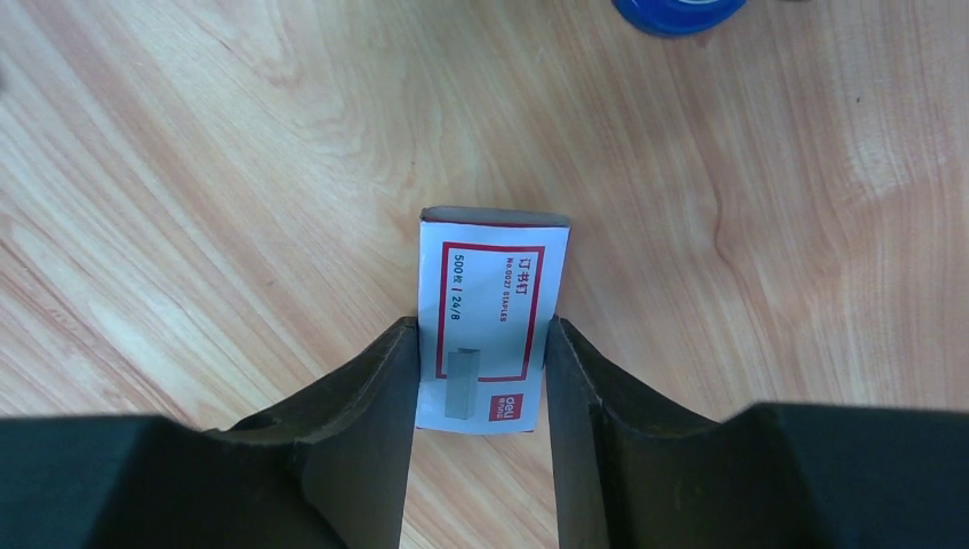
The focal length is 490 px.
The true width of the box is 0.036 m.
